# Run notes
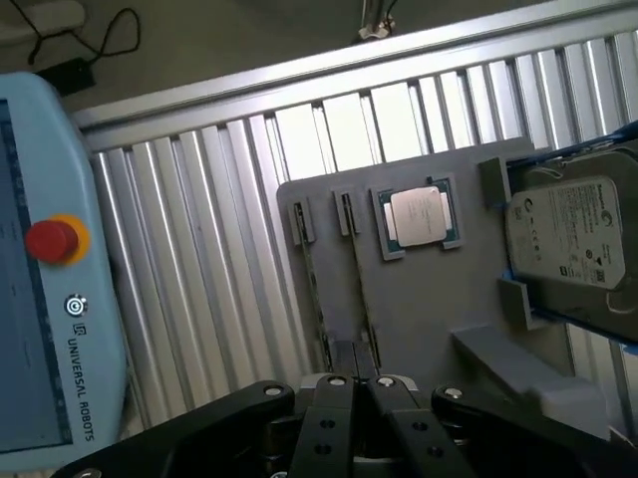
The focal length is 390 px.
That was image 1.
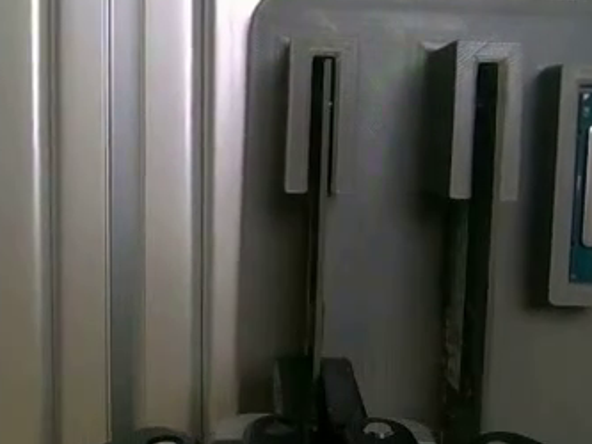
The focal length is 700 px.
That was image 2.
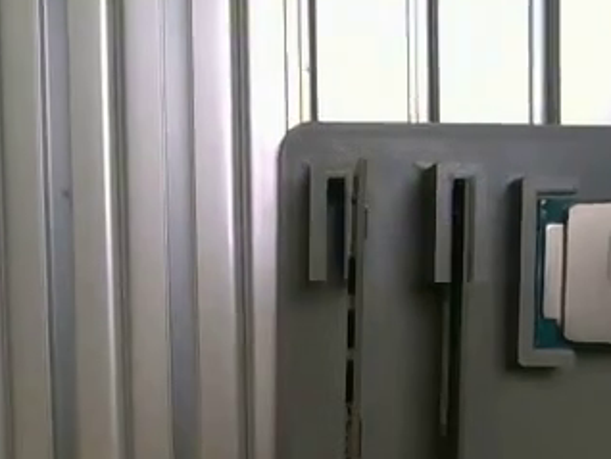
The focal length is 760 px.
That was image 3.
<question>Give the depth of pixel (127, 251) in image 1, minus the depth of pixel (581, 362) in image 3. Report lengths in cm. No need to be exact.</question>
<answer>9</answer>
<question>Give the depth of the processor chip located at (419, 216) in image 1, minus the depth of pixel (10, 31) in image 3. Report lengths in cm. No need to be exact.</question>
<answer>5</answer>
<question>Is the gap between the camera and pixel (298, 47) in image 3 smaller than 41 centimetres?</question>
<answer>Yep</answer>
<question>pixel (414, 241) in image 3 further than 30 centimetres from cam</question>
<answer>Nope</answer>
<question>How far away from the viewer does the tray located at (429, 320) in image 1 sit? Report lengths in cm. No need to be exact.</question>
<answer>32</answer>
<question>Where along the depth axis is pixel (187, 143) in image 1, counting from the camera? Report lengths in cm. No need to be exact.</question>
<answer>32</answer>
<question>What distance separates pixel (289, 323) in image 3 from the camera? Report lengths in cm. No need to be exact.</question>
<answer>24</answer>
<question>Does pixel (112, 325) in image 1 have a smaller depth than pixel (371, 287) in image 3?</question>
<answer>Nope</answer>
